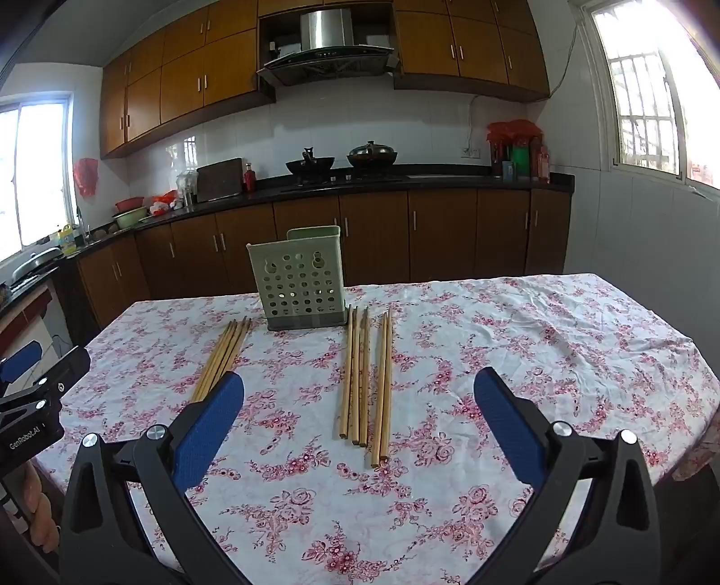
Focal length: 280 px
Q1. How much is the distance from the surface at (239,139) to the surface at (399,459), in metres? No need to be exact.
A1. roughly 2.3 metres

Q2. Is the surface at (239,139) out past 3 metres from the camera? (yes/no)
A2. No.

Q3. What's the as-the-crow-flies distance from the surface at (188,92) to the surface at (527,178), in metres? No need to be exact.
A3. Roughly 2.5 metres in a straight line.

